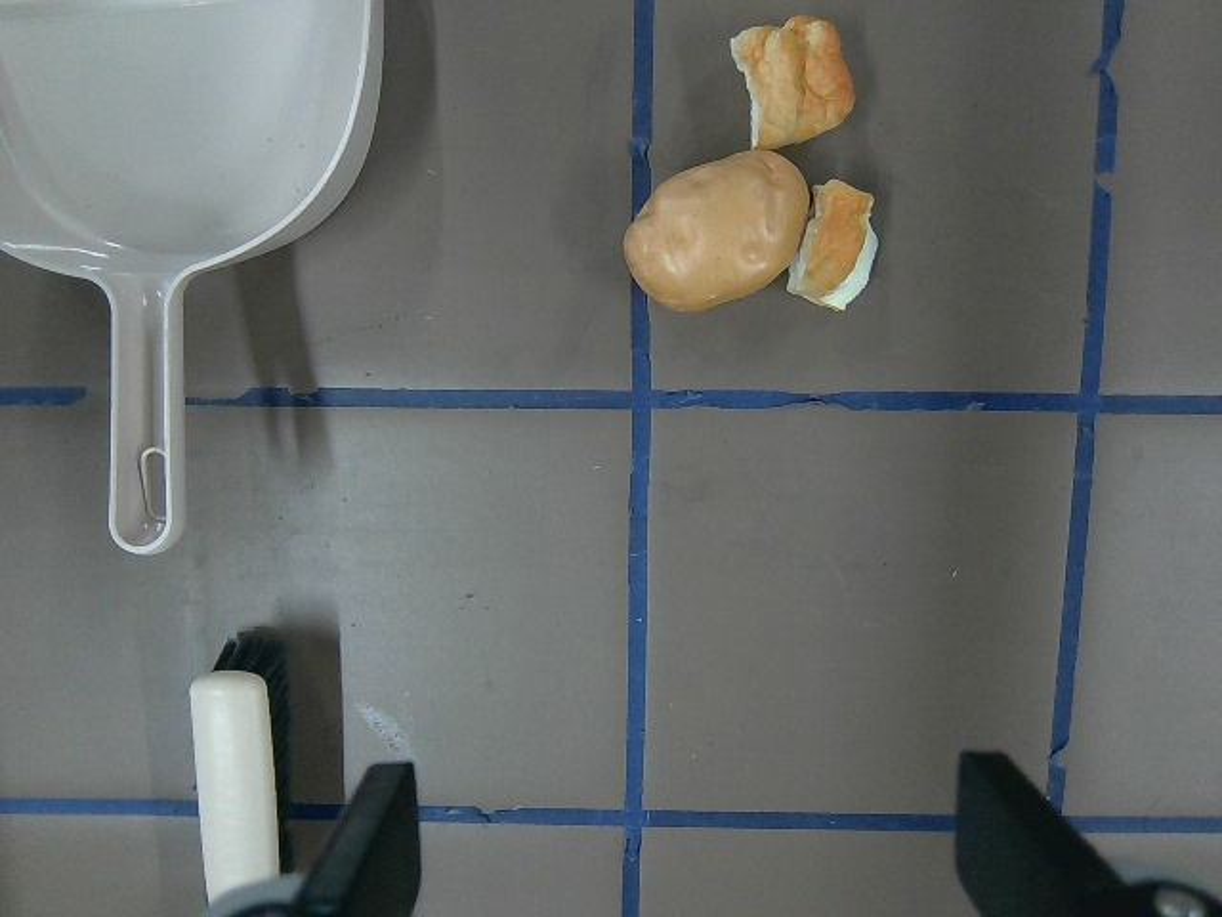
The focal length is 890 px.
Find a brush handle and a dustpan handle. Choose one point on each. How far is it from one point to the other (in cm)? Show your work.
Brush handle: pixel (231, 721), depth ≈ 44.6 cm
Dustpan handle: pixel (146, 304), depth ≈ 40.9 cm
Gap across the image ≈ 20.4 cm
Depth gap = 44.6 − 40.9 = 3.7 cm
Straight-line distance = √(gap across the image² + depth gap²) = √(20.4² + 3.7²) = 20.7 cm
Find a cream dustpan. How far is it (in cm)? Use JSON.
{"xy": [184, 134], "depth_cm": 46.3}
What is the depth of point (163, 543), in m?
0.39
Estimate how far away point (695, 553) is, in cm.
48.7
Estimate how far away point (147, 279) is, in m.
0.41
